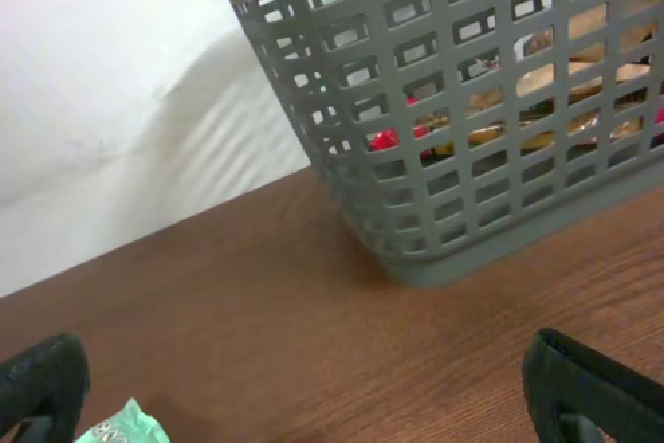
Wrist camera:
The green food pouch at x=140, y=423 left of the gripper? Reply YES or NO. YES
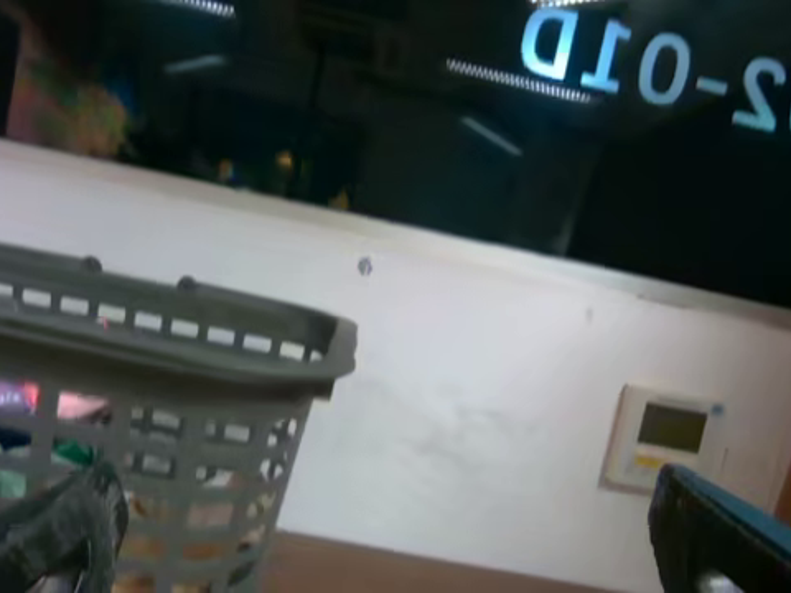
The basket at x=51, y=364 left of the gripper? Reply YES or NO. YES
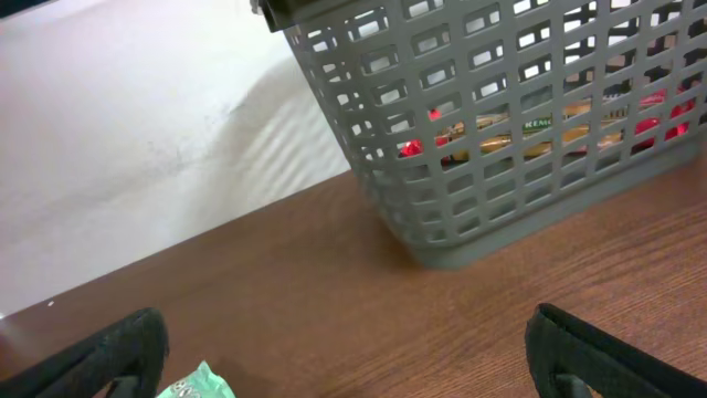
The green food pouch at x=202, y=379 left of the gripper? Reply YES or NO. YES
